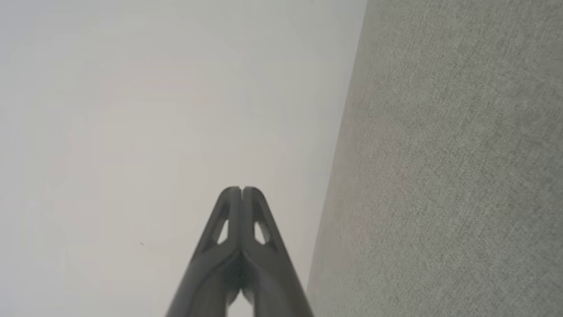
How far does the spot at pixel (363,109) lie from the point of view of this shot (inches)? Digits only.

13.2

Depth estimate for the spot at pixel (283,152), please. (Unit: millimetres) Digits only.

650

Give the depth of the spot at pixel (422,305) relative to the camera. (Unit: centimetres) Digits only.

23.9

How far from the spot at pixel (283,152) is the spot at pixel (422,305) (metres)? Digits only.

0.433

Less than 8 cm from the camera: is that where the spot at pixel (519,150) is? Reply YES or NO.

NO

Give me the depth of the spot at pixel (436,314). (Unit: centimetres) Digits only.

22.4

